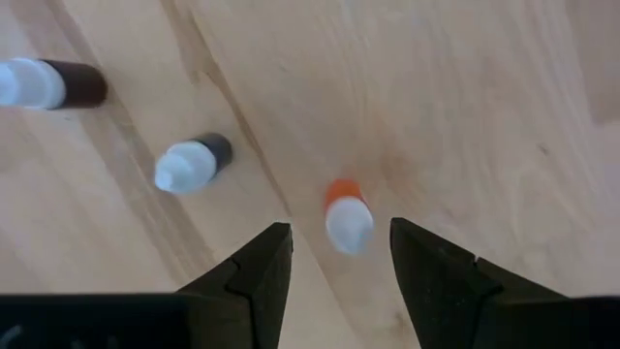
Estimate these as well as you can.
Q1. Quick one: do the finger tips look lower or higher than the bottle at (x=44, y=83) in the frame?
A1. In the frame, the finger tips appear lower than the bottle at (x=44, y=83).

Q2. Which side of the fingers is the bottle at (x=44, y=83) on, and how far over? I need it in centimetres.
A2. Close to 10.5 centimetres left.

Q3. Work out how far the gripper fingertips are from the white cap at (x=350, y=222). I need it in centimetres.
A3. Something like 0.4 centimetres.

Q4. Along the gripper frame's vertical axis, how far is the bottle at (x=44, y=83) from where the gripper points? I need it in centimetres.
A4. Move the gripper 4.8 centimetres up.

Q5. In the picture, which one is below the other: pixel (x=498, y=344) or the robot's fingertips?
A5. Pixel (x=498, y=344) appears below the robot's fingertips in the picture.

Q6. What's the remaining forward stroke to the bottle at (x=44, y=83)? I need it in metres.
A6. About 0.018 metres.

